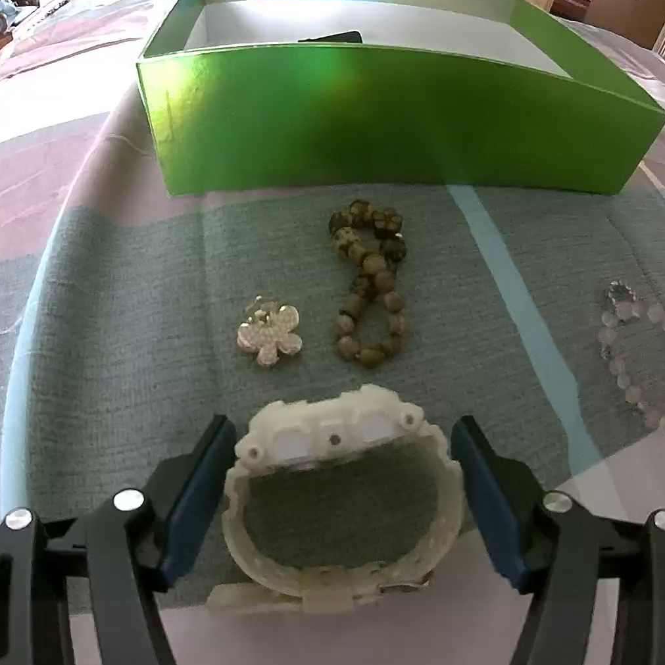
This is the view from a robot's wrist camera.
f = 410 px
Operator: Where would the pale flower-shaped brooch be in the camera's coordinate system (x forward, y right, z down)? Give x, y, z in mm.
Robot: (132, -24, 5)
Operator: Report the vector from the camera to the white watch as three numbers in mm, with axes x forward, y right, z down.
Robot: (118, -2, 56)
